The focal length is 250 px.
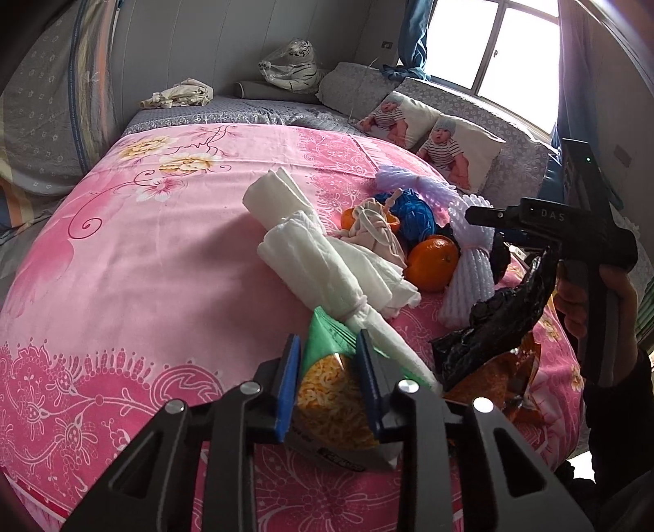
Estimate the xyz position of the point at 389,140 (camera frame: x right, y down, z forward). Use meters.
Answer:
(0.331, -0.726, 1.161)

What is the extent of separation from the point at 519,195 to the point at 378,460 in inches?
50.74

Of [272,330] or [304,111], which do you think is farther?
[304,111]

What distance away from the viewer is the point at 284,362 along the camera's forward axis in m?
0.091

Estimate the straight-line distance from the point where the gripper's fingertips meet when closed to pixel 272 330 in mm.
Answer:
46

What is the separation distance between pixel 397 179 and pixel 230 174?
229 mm

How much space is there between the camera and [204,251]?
19.3cm

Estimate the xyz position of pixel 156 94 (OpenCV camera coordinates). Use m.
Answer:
(-1.077, -1.158, 0.981)

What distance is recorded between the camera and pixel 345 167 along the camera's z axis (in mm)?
383

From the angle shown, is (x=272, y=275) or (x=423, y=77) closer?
(x=272, y=275)

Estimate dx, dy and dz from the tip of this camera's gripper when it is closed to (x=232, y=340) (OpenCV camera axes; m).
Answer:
(-0.059, 0.004, 0.016)

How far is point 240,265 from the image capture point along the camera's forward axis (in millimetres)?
191

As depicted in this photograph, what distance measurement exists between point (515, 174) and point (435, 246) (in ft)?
3.792

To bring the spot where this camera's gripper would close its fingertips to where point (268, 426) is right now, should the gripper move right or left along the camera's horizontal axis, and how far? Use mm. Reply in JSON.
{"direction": "left", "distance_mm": 17}

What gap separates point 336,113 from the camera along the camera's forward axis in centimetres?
153.4

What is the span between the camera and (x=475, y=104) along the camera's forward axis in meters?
0.982

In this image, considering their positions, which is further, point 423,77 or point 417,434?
point 423,77

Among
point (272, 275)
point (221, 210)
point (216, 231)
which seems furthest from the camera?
point (221, 210)

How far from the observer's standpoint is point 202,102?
46.15 inches

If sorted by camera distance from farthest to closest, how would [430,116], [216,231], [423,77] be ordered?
[423,77] → [430,116] → [216,231]

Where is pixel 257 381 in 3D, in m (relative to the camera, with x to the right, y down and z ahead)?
(-0.025, 0.037, 0.082)

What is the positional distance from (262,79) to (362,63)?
976 mm

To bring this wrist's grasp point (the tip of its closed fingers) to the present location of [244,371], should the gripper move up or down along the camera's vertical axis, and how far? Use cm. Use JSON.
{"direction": "down", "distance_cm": 2.0}

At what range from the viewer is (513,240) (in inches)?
8.47

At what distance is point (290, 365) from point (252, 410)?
0.085 feet

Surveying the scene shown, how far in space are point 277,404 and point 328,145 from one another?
467 millimetres

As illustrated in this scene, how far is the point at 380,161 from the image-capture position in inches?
17.13
